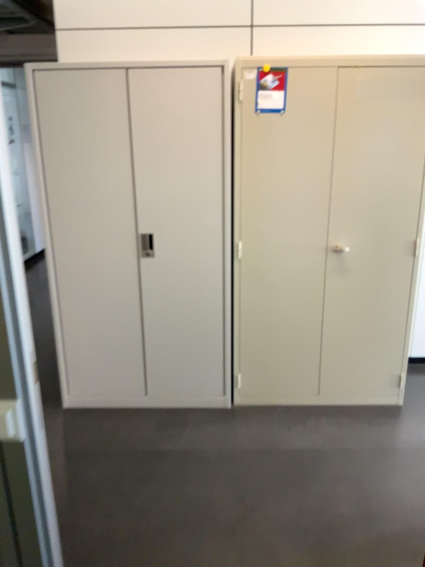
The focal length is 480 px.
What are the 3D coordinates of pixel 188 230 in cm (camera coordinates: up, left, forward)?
(25, 13, 255)

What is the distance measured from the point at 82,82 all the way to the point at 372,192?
157 cm

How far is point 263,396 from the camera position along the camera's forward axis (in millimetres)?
2854

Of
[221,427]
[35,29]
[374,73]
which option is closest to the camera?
[374,73]

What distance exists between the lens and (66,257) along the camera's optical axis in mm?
2613

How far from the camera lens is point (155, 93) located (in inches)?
92.6

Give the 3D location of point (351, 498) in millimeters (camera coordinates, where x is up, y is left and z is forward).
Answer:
(-971, -617, 2098)

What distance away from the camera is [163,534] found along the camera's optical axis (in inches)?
75.3

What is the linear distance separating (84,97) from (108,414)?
1726mm

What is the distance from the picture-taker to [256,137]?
7.97 ft

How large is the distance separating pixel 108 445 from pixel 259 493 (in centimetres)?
82

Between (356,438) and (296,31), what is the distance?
2.30 meters

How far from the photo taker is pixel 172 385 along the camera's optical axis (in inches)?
111

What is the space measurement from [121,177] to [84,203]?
25 cm

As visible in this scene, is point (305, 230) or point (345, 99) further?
point (305, 230)

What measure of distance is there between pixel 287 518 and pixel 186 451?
631 mm

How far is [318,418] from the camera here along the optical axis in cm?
270

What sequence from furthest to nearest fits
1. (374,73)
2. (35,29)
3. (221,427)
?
(35,29)
(221,427)
(374,73)

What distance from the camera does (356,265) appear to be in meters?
2.62

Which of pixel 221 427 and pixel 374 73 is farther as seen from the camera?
pixel 221 427

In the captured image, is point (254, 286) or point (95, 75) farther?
point (254, 286)

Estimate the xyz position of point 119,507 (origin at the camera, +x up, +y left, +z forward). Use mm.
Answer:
(-988, 396, 2053)

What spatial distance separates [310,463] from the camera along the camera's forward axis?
2326 mm
